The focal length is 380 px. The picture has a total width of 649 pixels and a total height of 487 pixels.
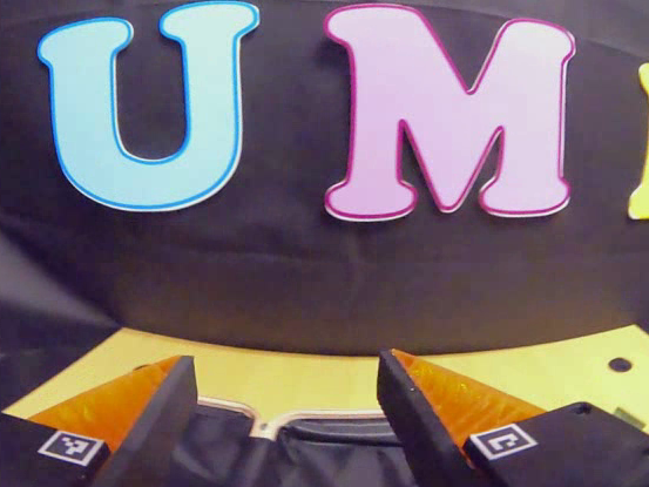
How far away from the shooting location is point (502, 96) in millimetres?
413

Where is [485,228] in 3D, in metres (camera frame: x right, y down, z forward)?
(0.228, -0.017, 0.500)

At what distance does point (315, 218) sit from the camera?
1.595ft

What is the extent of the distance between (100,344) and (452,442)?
809 mm

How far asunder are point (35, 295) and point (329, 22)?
0.765 meters

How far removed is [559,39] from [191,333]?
81.6 centimetres

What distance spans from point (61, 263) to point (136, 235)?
21.5cm

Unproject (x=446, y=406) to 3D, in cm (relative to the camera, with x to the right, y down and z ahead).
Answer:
(4.0, 6.1, 10.7)

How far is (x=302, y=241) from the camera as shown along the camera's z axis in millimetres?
506

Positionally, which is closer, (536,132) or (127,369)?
(536,132)

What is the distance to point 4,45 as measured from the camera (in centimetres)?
36.0

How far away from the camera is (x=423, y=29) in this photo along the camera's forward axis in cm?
38.4

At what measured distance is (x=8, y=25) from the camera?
347 millimetres

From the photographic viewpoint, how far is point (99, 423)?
88mm

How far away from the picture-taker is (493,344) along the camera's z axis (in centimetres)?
61.8

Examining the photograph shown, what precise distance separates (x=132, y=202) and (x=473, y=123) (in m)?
0.468

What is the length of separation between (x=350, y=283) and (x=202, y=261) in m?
0.219

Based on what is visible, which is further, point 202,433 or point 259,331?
point 259,331

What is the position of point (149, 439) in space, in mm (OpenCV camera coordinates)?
(-48, 69, 89)

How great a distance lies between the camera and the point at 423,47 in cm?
39.2

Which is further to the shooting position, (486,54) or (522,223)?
(522,223)
